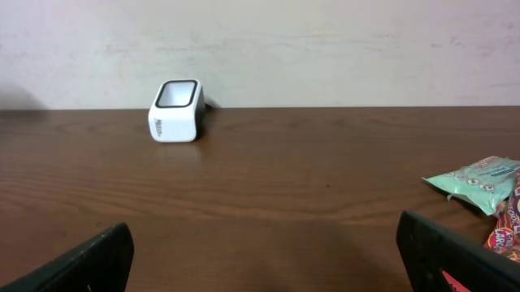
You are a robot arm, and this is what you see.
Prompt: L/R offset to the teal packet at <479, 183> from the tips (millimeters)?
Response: 266 mm right or so.

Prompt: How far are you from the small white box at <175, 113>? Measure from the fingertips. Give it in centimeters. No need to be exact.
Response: About 42 cm.

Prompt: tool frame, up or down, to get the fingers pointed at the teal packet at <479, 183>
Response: In the tool frame, pointing straight at the teal packet at <479, 183> requires the gripper to move down.

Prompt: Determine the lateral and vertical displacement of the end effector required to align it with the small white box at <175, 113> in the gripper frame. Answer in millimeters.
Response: The gripper should go 150 mm left and 75 mm down.

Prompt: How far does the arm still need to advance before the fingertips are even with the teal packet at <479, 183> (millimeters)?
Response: It's 196 mm.

